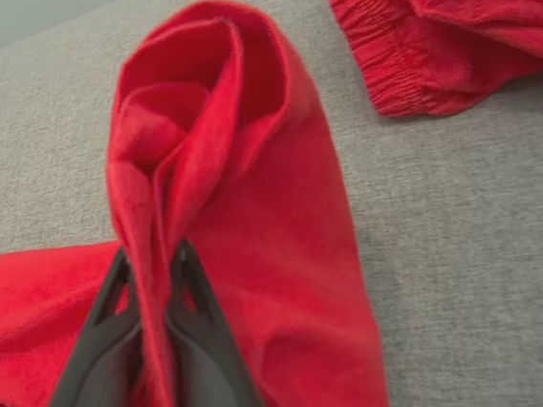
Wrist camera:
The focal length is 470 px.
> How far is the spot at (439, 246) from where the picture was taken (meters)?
0.182
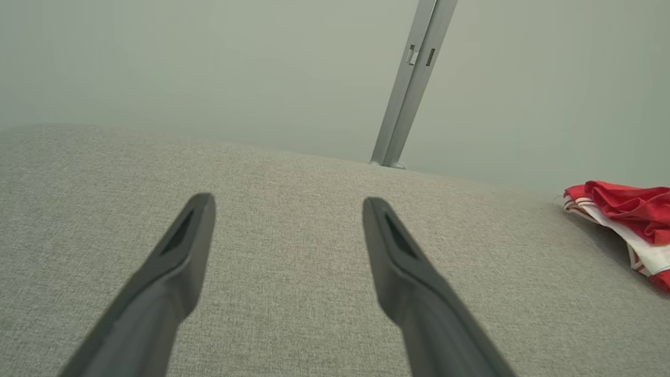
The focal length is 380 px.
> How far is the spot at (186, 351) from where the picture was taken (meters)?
0.212
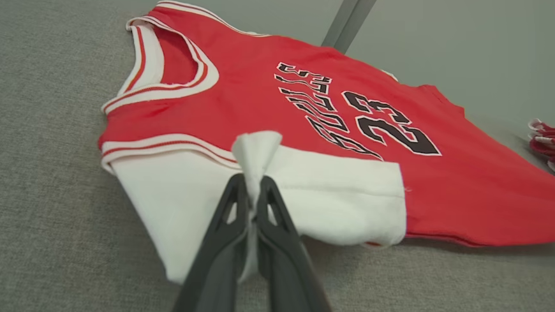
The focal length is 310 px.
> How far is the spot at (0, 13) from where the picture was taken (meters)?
0.216
